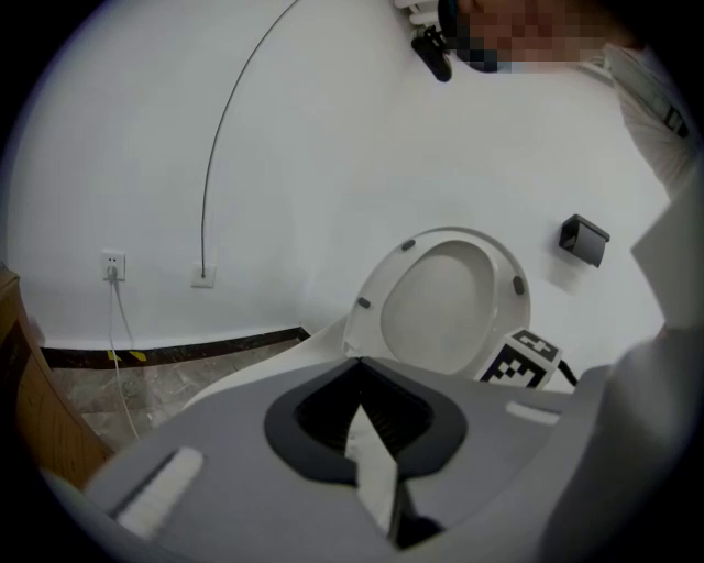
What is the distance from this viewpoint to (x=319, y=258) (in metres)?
0.94

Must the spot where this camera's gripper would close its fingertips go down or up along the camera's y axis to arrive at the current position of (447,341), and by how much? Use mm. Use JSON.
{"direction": "down", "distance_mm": 77}

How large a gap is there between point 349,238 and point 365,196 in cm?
24.1

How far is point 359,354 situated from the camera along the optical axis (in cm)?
38.6

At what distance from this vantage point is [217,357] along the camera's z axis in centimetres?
61.7

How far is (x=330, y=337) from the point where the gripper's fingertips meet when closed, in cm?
32.6

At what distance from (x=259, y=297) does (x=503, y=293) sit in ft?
2.89

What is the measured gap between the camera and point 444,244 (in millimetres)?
356

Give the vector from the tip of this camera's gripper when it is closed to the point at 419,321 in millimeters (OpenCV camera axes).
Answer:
(151, 44, 259)

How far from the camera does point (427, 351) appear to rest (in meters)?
0.33

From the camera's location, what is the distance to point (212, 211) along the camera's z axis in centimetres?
45.8

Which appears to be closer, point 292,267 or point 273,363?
point 273,363

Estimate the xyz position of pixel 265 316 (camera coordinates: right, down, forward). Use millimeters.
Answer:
(-448, 186, 797)

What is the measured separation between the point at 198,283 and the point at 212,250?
5.53 inches

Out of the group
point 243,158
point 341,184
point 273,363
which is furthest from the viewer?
point 341,184

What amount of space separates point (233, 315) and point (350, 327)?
0.59 meters

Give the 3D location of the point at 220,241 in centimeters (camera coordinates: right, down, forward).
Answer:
(-49.3, -14.8, 52.0)

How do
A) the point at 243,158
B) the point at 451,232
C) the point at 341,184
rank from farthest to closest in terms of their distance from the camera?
1. the point at 341,184
2. the point at 243,158
3. the point at 451,232

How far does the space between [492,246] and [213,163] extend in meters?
0.83

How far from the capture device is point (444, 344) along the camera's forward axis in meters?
0.32

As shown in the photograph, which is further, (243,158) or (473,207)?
(473,207)

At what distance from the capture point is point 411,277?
39.8 cm

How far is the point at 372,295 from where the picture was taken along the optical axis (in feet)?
1.35

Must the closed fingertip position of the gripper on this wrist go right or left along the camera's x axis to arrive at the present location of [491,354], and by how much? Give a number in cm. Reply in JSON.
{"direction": "right", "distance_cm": 23.9}

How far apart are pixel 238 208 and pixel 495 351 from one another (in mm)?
844

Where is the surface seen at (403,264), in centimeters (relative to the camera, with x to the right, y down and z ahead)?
(12.5, -3.9, 39.4)

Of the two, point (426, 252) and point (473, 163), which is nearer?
point (426, 252)
